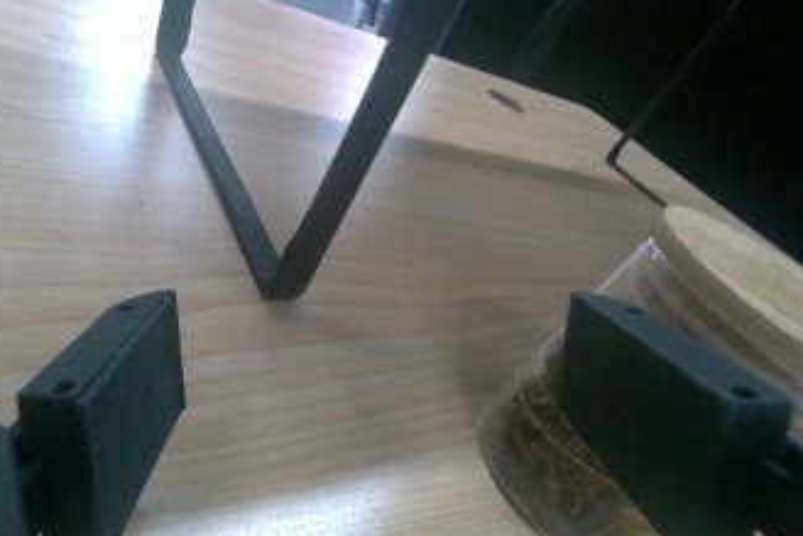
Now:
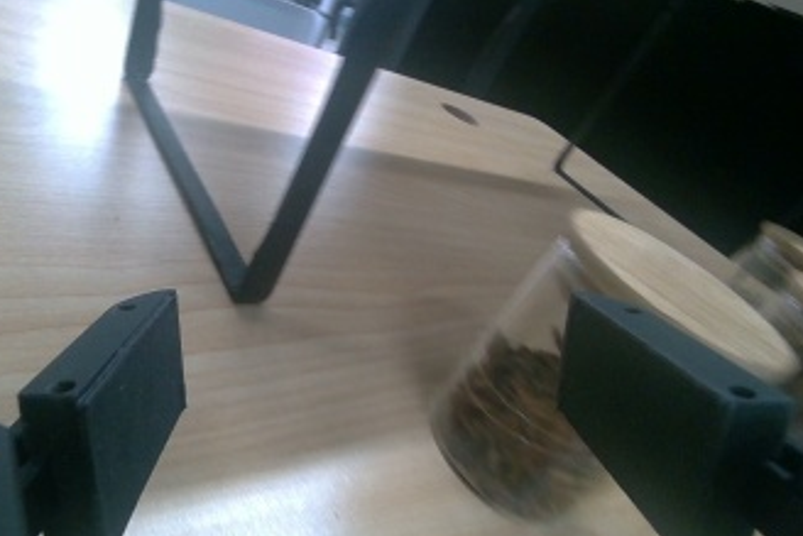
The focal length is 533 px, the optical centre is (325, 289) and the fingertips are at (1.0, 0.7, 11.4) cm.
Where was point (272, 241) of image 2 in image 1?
[307, 231]
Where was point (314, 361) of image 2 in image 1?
[351, 366]
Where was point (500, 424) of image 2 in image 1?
[561, 448]
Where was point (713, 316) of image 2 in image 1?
out of view
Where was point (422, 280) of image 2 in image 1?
[469, 278]
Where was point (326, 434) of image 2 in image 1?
[362, 451]
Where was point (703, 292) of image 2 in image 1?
out of view
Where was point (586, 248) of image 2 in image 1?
[684, 251]
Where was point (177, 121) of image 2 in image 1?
[210, 100]
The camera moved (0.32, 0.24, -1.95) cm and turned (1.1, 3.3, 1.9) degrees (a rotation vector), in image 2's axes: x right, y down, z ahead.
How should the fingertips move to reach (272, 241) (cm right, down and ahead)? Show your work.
Same point in image 1: (307, 231)
Lens distortion: small
Corrected for the turn = (307, 231) rotated by (-1.1, -3.3, -1.9) degrees = (274, 242)
Disparity in x = 274 - 272 = 2 px, too small to triangulate
Estimated depth: about 18.0 cm
Right of the camera = (x - centre x) * depth / focal length = (272 - 325) * 18.0 / 533 = -1.8 cm
Down from the camera = (y - centre y) * depth / focal length = (241 - 289) * 18.0 / 533 = -1.6 cm
Offset = (right, down, depth) - fingertips = (-1.8, -1.6, 18.0) - (1.0, 0.7, 11.4) = (-2.8, -2.3, 6.6) cm
Would closing now pinch that exact spot? no
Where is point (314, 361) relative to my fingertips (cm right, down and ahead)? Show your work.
Same point in image 1: (351, 366)
Lens distortion: small, but the parallax is too slight for a reliable depth
Estimated depth: about 19.5 cm
Right of the camera = (x - centre x) * depth / focal length = (314 - 325) * 19.5 / 533 = -0.4 cm
Down from the camera = (y - centre y) * depth / focal length = (361 - 289) * 19.5 / 533 = 2.6 cm
Offset = (right, down, depth) - fingertips = (-0.4, 2.6, 19.5) - (1.0, 0.7, 11.4) = (-1.4, 1.9, 8.1) cm
Would closing now pinch that exact spot? no
